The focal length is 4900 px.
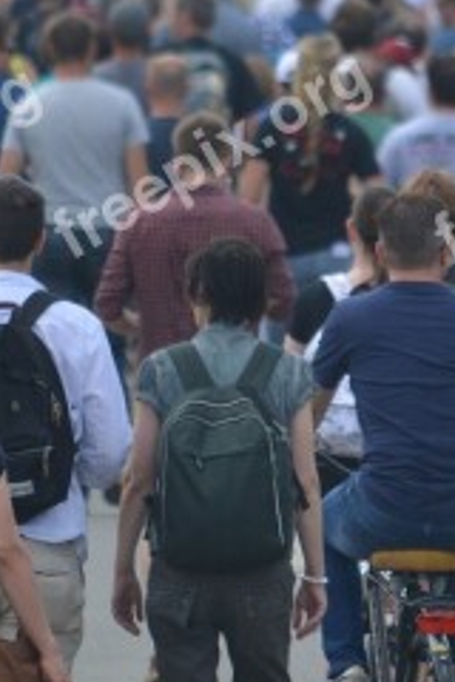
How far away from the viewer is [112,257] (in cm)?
1367

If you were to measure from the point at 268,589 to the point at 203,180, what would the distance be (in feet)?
12.2

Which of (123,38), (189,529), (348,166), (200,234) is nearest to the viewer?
(189,529)

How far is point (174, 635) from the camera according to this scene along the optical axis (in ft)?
32.2

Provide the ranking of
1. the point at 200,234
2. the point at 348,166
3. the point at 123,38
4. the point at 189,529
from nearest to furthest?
the point at 189,529 < the point at 200,234 < the point at 348,166 < the point at 123,38

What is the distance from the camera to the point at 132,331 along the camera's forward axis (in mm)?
15444

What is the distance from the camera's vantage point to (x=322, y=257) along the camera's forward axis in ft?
53.0

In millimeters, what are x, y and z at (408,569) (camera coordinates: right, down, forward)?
(390, 495, 10609)

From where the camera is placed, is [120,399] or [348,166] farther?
[348,166]

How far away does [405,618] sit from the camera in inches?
409

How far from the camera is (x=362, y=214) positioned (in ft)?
37.9

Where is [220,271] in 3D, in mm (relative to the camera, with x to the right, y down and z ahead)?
(-14, -140, 9851)

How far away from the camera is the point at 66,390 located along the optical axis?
389 inches

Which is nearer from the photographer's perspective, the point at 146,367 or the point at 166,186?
the point at 146,367

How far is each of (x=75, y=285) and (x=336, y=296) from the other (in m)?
4.99

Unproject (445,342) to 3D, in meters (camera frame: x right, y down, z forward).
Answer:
(0.47, 0.00, 10.61)

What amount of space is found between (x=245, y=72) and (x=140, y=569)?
19.8 ft

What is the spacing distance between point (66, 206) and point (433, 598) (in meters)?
6.42

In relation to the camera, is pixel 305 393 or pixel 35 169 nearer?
pixel 305 393

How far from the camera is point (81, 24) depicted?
16.6m

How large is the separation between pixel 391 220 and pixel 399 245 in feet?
0.20

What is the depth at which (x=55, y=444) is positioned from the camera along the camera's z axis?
9877 millimetres

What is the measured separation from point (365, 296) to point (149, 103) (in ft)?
26.7
